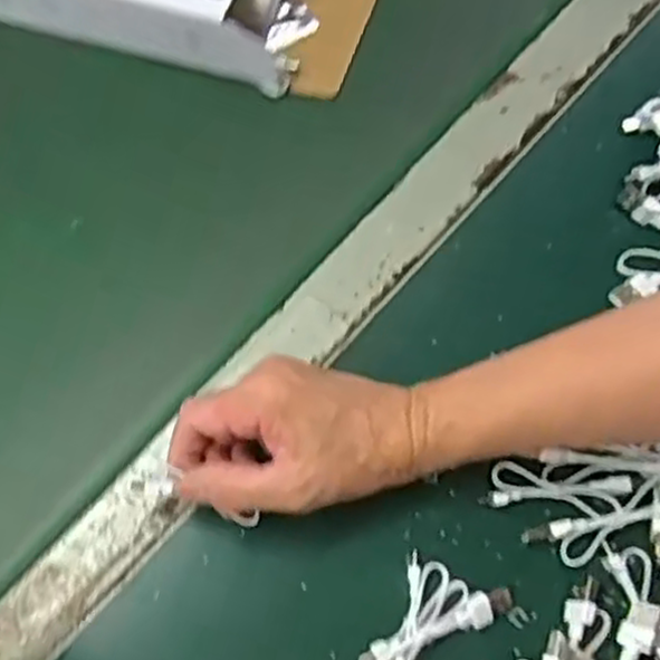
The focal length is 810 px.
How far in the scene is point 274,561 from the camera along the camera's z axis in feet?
1.317

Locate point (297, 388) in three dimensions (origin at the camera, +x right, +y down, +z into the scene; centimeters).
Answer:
(-1.6, 2.8, 37.4)

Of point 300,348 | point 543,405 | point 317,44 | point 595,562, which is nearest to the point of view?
point 543,405

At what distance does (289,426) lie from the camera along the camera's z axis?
0.368 metres

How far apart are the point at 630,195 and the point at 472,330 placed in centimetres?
11.3

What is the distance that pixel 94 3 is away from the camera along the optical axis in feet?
1.643

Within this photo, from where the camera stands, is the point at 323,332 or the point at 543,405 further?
the point at 323,332

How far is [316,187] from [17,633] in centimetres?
35.7

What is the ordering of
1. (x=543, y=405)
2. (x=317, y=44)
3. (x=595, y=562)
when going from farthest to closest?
1. (x=317, y=44)
2. (x=595, y=562)
3. (x=543, y=405)

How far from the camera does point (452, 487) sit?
41.7cm

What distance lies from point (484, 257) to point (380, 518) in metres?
0.157

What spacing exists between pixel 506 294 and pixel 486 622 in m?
0.177

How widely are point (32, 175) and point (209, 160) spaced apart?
0.128 m

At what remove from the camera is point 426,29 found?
2.340 feet

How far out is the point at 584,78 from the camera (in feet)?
1.741

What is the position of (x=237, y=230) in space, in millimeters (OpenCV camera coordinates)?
(-70, -69, 598)

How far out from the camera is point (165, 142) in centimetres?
57.6

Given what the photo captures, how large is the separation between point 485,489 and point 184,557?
155mm

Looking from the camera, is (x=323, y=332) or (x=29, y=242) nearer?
(x=323, y=332)

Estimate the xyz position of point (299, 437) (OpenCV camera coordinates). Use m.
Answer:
(-0.015, 0.050, 0.367)

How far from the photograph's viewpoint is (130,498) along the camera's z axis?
413 mm

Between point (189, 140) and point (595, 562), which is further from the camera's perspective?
point (189, 140)

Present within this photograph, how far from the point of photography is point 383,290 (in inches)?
18.58
